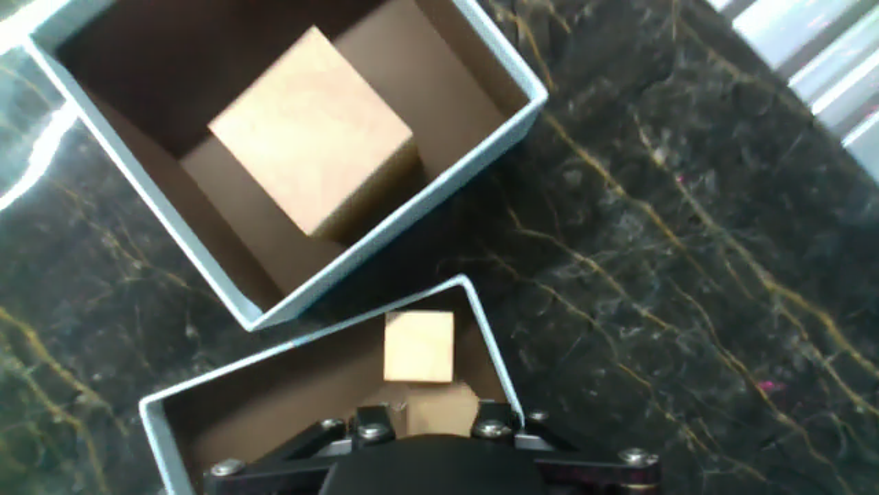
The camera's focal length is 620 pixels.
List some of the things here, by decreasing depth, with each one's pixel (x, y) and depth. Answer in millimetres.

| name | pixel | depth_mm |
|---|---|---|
| light blue box | [474, 338] | 298 |
| wooden cube | [418, 344] | 281 |
| light blue box | [279, 315] | 260 |
| wooden cube | [311, 131] | 248 |

